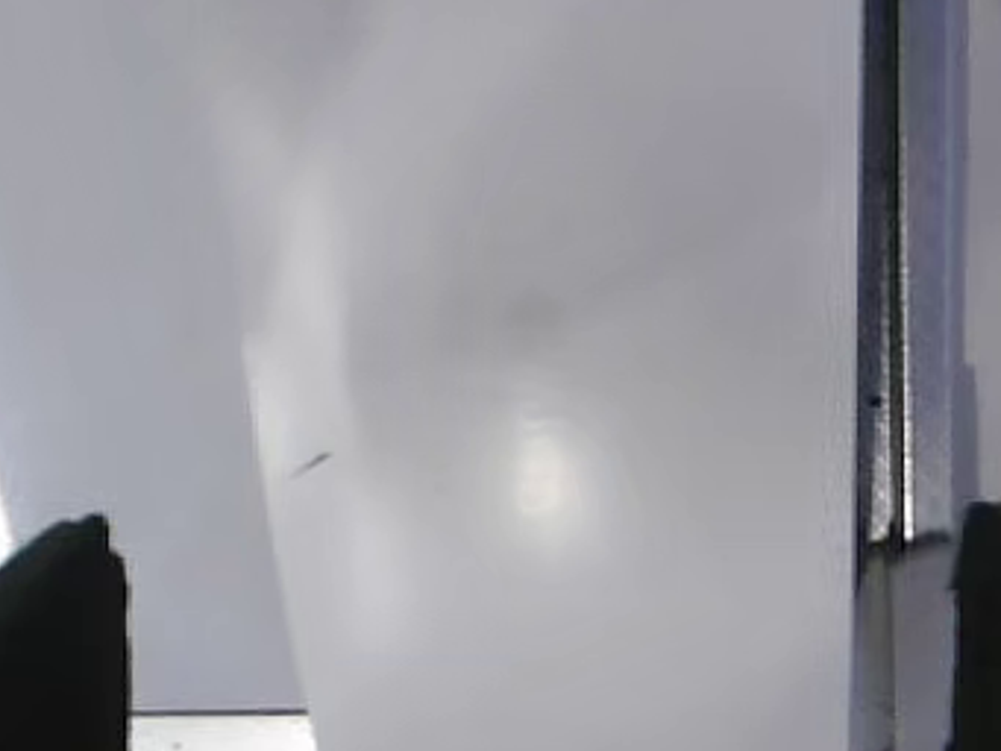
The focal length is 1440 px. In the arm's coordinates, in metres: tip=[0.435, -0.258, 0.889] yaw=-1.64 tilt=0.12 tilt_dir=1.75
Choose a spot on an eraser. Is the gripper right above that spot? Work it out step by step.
Eraser: at (544, 242)
Where the gripper would land: (557, 453)
Gap right in the image ≈ -0.003 m
Gap up in the image ≈ 0.023 m
Image right, in the arm's axes = (cos(yaw), sin(yaw)) = (cos(-1.64), sin(-1.64)) = (-0.069, -0.998)
Image up, in the arm's axes = (-sin(yaw), cos(yaw)) = (0.998, -0.069)
Move = gap right * image right + gap up * image up = -0.003 * (-0.069, -0.998) + 0.023 * (0.998, -0.069) = (0.023, 0.001) m
New position = tip + move = (0.435, -0.258) + (0.023, 0.001) = (0.458, -0.257) m
Distance to move = sqrt(0.023^2 + 0.001^2) = 0.023 m
Lined up (within 0.02 m)? 0.023 >= 0.02, so no
